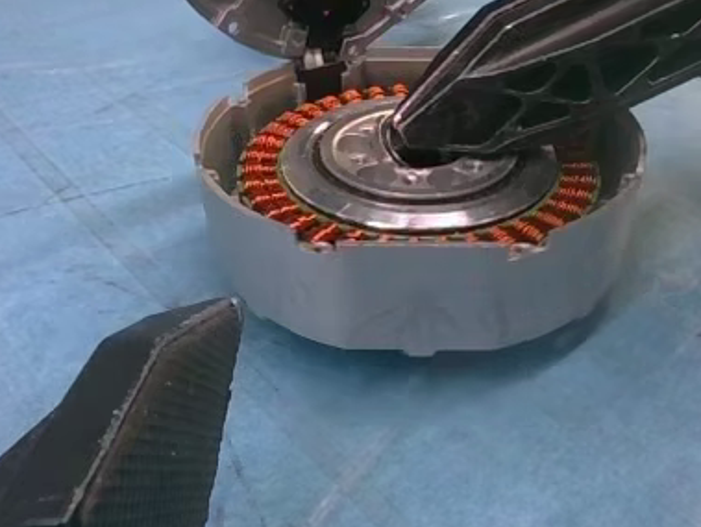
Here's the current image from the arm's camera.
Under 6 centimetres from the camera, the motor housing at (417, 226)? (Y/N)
N

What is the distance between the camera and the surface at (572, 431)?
13.1 centimetres

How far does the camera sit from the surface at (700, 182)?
19.9 centimetres

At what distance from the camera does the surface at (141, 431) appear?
7.2 centimetres

